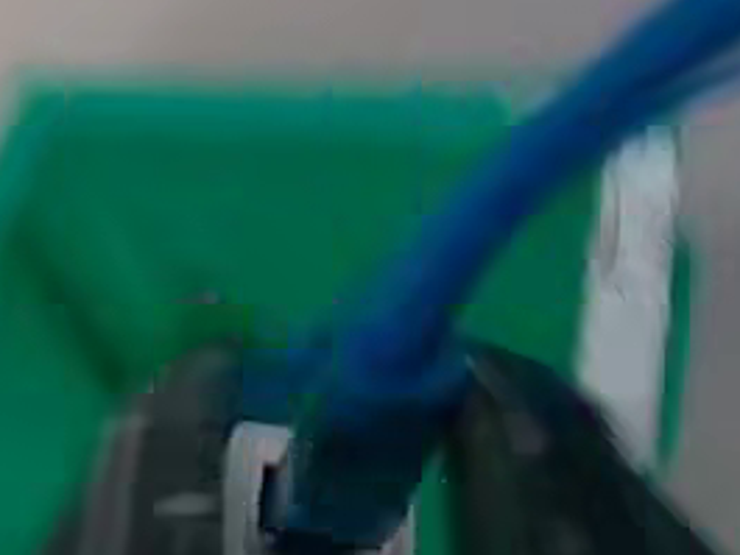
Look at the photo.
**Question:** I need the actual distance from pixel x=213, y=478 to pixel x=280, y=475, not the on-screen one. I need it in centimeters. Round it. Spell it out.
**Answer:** two centimetres

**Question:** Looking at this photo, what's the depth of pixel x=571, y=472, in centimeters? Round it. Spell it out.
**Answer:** eight centimetres

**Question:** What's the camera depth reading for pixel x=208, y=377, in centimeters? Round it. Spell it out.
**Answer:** eight centimetres

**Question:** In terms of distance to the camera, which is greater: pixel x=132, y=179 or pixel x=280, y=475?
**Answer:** pixel x=132, y=179

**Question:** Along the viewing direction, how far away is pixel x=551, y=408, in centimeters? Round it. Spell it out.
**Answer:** eight centimetres

